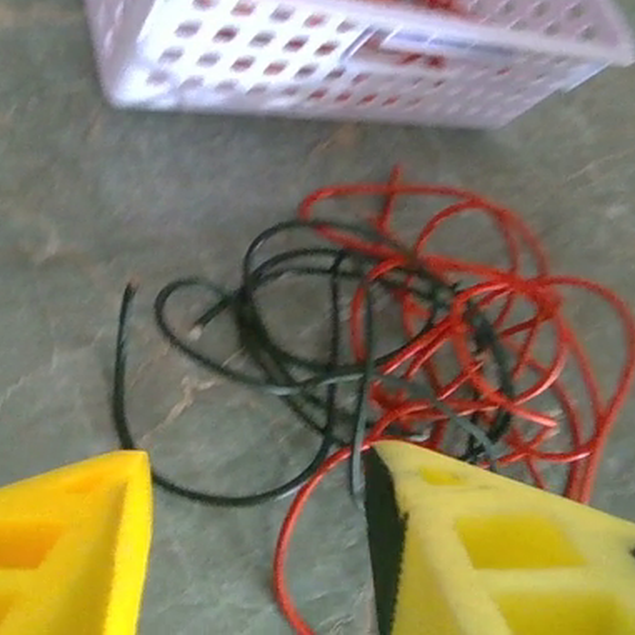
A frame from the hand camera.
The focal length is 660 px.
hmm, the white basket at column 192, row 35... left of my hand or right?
Left, no doubt.
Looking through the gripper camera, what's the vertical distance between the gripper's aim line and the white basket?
36 mm up in the wrist view.
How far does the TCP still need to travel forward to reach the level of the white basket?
Something like 161 mm.
